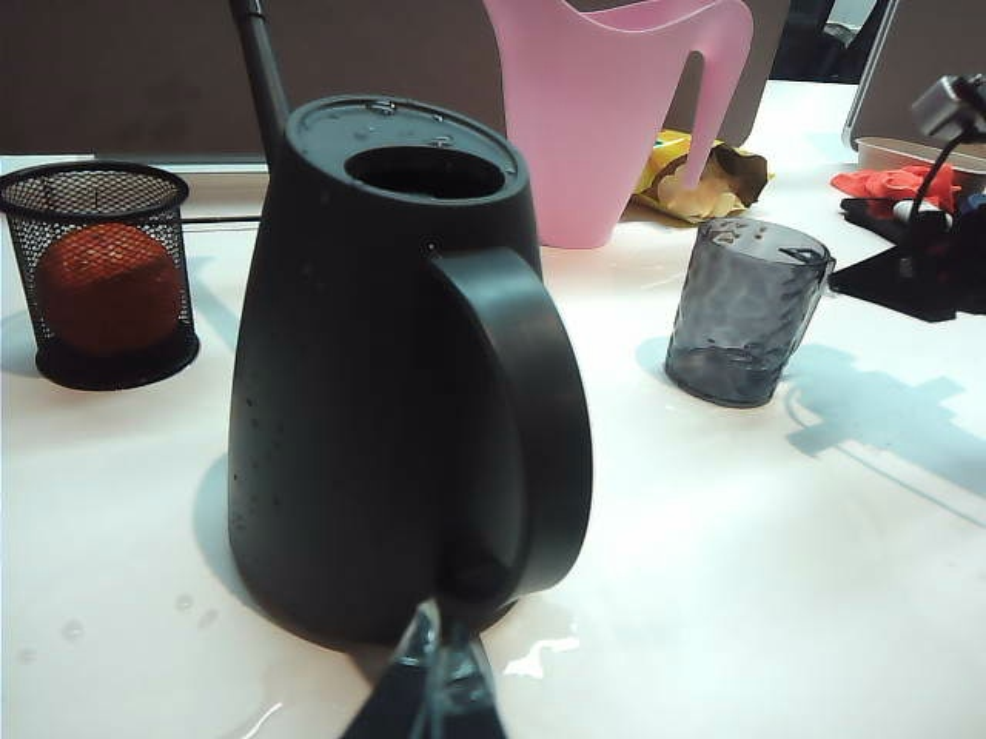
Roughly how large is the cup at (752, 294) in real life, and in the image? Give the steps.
True size ≈ 11.5 cm
Endpoints: (723, 403), (772, 224)
Apparent size = √((772 − 723)² + (403 − 224)²) = 186 px
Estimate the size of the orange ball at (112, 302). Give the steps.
True size ≈ 6.7 cm
Endpoints: (95, 224), (123, 351)
Apparent size = √((123 − 95)² + (351 − 224)²) = 130 px
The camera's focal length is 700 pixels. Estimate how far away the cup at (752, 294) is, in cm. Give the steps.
Depth = focal length × true size ÷ apparent size = 700 × 11.5 ÷ 186 = 43.3 cm
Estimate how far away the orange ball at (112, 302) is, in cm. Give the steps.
Depth = focal length × true size ÷ apparent size = 700 × 6.7 ÷ 130 = 36.1 cm
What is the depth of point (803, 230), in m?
0.76
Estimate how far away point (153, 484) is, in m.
0.32
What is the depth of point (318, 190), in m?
0.20
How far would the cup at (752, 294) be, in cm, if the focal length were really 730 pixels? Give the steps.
Depth = focal length × true size ÷ apparent size = 730 × 11.5 ÷ 186 = 45.1 cm
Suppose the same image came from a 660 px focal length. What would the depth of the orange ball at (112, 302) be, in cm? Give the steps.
Depth = focal length × true size ÷ apparent size = 660 × 6.7 ÷ 130 = 34.0 cm
